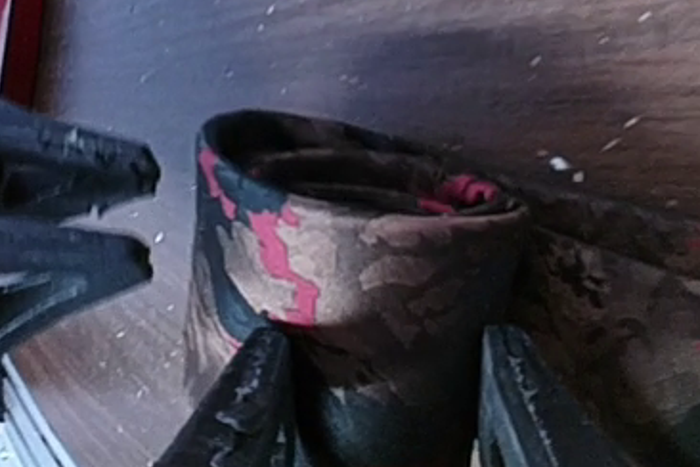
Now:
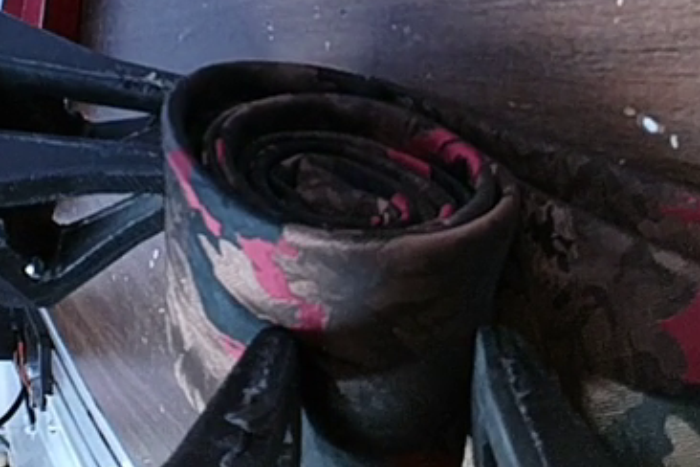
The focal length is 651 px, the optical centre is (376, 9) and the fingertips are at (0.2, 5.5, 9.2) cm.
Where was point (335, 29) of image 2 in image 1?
[290, 77]
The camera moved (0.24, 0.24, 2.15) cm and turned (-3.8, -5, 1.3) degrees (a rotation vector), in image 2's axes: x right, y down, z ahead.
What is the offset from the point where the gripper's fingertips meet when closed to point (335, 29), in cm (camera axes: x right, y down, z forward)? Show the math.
Match in image 1: (290, 77)
Lens distortion: too large to triangulate
Estimated depth ~ 16.8 cm
Right of the camera = (x - centre x) * depth / focal length = (335 - 376) * 16.8 / 651 = -1.1 cm
Down from the camera = (y - centre y) * depth / focal length = (29 - 9) * 16.8 / 651 = 0.5 cm
Offset = (right, down, depth) - fingertips = (-1.1, 0.5, 16.8) - (0.2, 5.5, 9.2) = (-1.3, -5.0, 7.6) cm
Between the fingers? no
